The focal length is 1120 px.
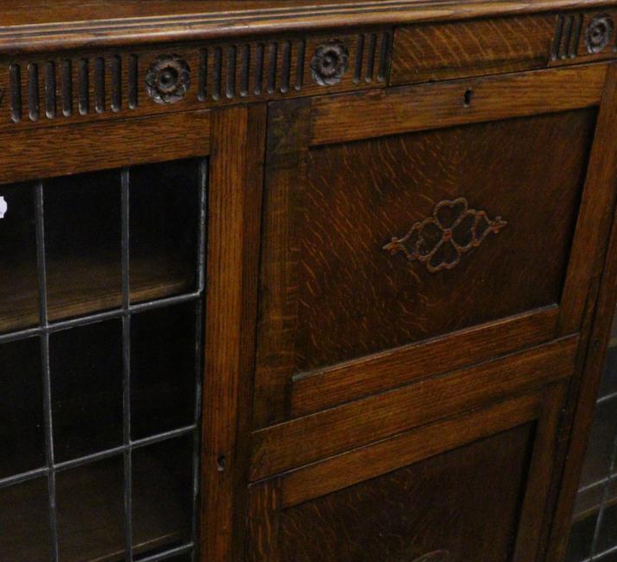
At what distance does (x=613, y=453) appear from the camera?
2010mm

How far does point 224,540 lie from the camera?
1479mm

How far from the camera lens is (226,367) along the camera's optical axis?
4.48 ft

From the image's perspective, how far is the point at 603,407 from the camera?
1932 millimetres

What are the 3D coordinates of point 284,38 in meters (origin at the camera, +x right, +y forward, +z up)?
(-0.03, 1.24, 0.26)

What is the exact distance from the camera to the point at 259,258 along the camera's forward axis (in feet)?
4.38

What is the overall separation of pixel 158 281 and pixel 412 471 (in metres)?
0.57

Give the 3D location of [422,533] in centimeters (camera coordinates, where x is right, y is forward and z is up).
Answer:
(18, 174, -39)

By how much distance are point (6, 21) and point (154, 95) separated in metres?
0.16

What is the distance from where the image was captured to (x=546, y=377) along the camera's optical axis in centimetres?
177

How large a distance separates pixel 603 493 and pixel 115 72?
1299 mm

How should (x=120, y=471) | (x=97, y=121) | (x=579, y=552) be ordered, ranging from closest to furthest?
(x=97, y=121) → (x=120, y=471) → (x=579, y=552)

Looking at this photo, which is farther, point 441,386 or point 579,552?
point 579,552

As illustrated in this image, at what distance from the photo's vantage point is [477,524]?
5.98 feet

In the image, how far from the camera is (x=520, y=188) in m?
1.58

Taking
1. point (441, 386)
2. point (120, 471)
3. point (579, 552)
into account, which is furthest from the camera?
point (579, 552)

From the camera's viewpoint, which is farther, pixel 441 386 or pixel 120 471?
pixel 441 386

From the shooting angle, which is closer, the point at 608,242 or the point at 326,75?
the point at 326,75

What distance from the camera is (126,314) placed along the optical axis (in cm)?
127

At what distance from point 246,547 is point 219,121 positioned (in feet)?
1.99

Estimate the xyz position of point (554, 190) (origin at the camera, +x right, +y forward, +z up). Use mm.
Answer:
(351, 1620, 128)

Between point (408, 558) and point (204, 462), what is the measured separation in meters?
0.49

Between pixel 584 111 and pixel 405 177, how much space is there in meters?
0.32
